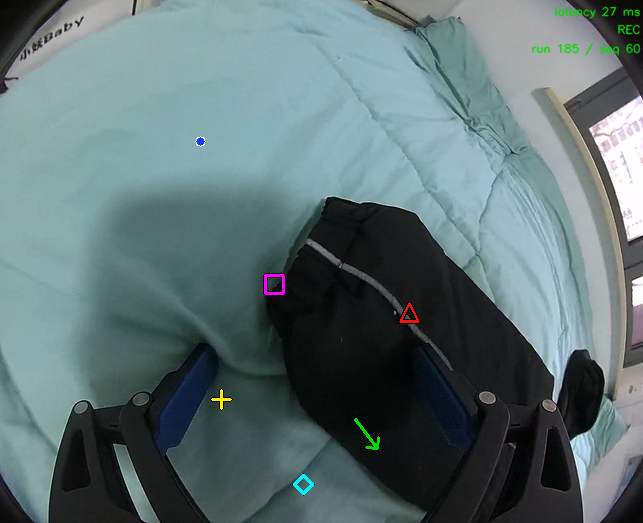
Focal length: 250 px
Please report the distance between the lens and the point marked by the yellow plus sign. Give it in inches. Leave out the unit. 3.4
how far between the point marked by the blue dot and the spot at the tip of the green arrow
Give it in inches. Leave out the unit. 6.7
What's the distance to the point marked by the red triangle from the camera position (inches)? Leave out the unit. 4.2
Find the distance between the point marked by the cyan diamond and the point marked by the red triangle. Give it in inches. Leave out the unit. 3.9
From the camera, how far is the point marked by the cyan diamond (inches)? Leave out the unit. 3.5
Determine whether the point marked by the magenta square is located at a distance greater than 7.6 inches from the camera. no
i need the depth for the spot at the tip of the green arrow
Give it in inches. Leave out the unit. 3.7
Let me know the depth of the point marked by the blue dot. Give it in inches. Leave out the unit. 3.8
